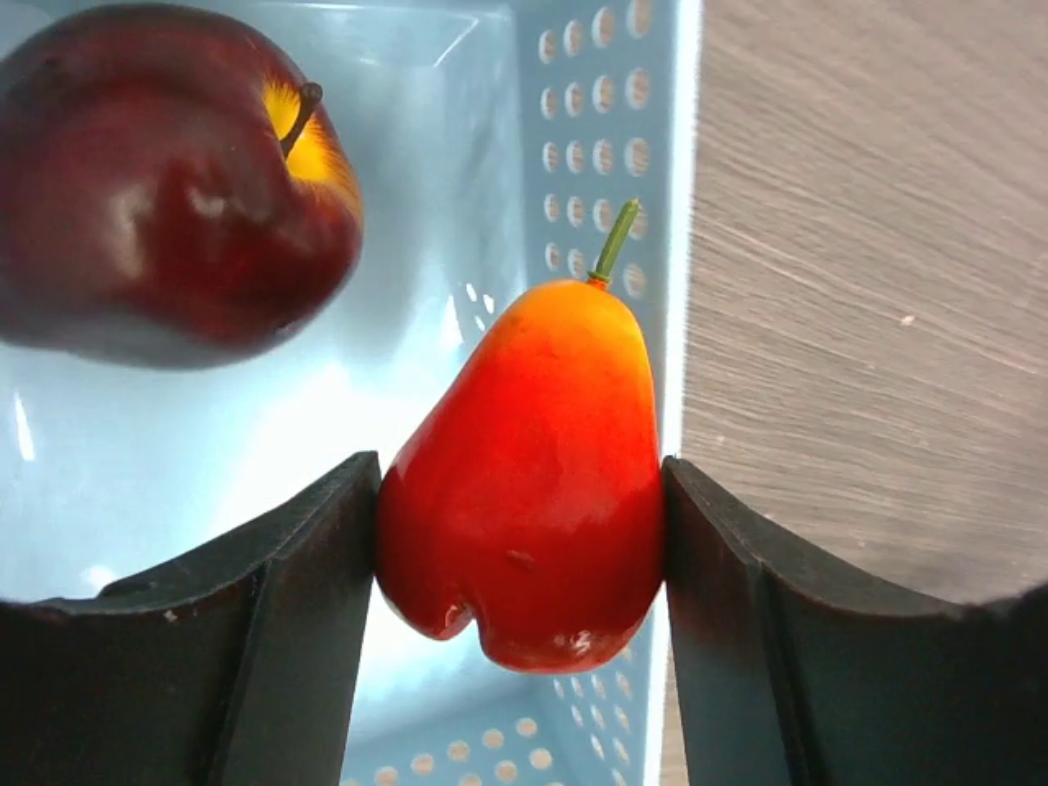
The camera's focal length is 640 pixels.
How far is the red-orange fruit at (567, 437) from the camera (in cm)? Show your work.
Real size ≈ 4.9 cm
Edge pixels: (411, 437), (657, 437)
Apparent size = 657 - 411 = 246 px
Depth = focal length · real size / apparent size = 640 · 4.9 / 246 = 12.7 cm
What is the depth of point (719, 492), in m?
0.119
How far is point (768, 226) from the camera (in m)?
0.257
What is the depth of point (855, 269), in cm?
28.1
